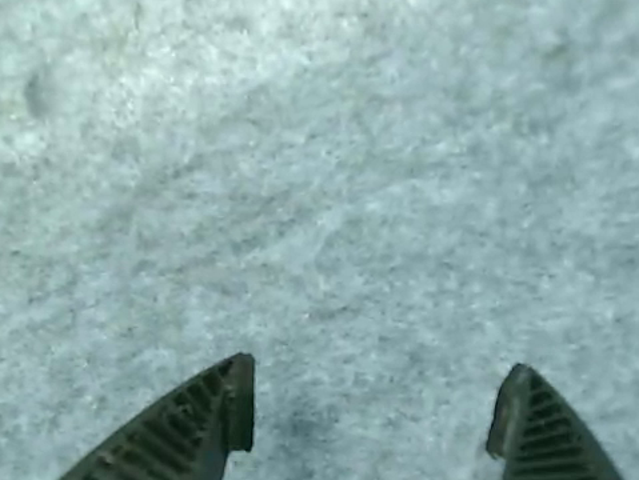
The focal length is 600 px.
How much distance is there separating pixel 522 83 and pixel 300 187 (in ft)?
0.17

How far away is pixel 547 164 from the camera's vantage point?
0.13 metres

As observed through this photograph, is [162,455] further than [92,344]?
No

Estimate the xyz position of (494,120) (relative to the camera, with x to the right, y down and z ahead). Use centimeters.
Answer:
(3.8, -2.6, 13.3)

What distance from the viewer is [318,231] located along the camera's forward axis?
13.3 centimetres

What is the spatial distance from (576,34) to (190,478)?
11.7 centimetres

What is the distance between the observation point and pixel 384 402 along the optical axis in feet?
0.43

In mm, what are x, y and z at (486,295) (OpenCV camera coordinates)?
(36, 12, 131)

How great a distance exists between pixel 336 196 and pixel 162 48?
5.2cm

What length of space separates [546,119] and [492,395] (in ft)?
0.20

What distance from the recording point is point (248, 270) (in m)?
0.13

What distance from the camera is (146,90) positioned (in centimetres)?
13.7

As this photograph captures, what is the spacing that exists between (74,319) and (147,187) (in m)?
0.03

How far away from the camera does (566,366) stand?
0.13 m

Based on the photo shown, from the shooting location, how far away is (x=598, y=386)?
5.07 inches

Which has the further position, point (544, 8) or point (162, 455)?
point (544, 8)

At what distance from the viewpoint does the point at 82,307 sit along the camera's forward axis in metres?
0.14

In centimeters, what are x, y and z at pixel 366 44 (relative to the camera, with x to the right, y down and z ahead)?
(1.0, -4.3, 13.5)

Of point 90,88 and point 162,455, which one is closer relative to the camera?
point 162,455

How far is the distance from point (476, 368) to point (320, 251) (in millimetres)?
42

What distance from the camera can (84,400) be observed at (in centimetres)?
13.3
